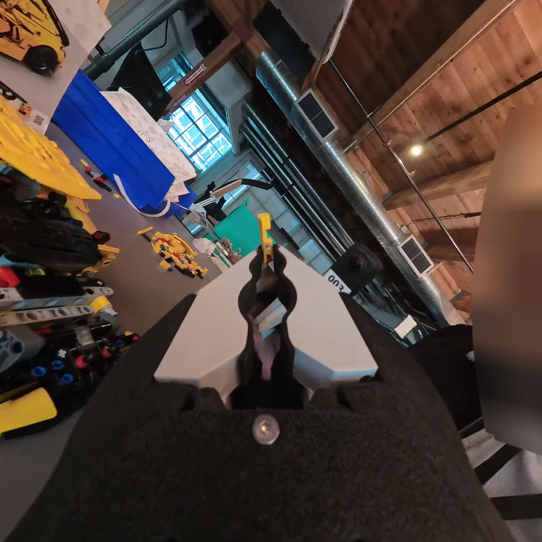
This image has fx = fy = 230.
viewer distance to pixel [202, 53]: 4.8m.
viewer distance to pixel [362, 56]: 2.9m.
viewer distance to pixel [186, 177]: 0.6m.
viewer distance to pixel [112, 75]: 3.7m.
viewer distance to pixel [185, 78]: 3.7m.
real distance pixel [186, 177] to pixel [362, 56]: 3.6m.
Euclidean distance pixel [333, 374] to pixel [112, 75]: 5.4m.
